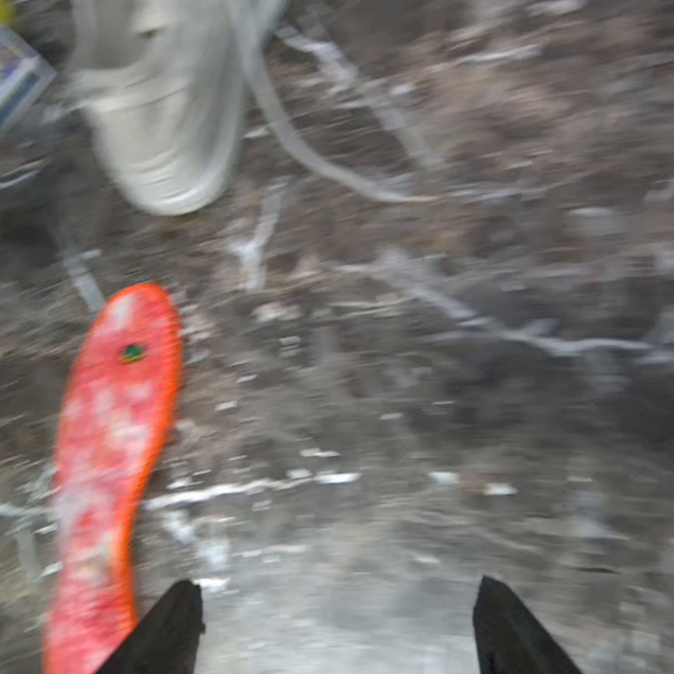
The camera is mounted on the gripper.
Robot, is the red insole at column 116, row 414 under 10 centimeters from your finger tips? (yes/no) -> No.
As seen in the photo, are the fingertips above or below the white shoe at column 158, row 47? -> Below.
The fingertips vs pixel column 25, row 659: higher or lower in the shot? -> Higher.
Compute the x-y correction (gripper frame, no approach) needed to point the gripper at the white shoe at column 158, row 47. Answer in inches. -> Left 3.8 inches, then up 4.9 inches.
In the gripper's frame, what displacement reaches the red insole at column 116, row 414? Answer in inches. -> Left 5.3 inches, then down 2.3 inches, then forward 6.0 inches.
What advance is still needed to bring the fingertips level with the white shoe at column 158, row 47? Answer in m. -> 0.207 meters.
